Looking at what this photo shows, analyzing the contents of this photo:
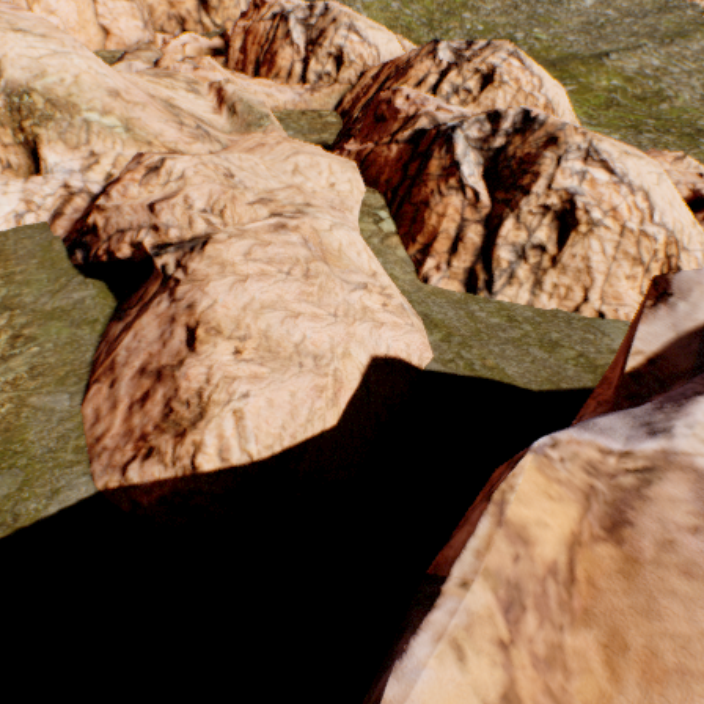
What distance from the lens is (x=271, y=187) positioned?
1923cm

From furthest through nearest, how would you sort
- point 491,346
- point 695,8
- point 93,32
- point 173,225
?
1. point 695,8
2. point 93,32
3. point 491,346
4. point 173,225

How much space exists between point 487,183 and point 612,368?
46.3ft

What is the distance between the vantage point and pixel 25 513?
34.8ft

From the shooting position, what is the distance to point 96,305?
53.7 ft

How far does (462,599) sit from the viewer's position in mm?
2971

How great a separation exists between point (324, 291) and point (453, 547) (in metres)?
11.9

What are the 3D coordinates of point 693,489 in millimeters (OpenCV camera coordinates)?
(3101, 1238, 4379)

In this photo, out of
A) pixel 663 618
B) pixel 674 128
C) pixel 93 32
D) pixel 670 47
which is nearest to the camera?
pixel 663 618

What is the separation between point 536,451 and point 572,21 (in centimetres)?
7907

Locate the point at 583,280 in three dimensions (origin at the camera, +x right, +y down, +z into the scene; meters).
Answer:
(8.92, -2.77, 18.64)

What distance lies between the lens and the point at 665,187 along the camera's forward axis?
19.7 meters

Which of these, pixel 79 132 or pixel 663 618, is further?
pixel 79 132

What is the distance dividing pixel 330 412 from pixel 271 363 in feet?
6.03

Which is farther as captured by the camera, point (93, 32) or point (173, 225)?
point (93, 32)

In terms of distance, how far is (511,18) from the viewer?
214 ft

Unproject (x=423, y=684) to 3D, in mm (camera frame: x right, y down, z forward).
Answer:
(328, 1487, 2275)

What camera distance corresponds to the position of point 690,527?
4061mm

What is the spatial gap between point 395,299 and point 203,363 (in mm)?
6886

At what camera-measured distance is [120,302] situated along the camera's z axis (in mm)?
16506

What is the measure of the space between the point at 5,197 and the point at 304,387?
15965mm

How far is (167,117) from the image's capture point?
2549 centimetres

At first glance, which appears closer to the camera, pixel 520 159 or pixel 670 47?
pixel 520 159
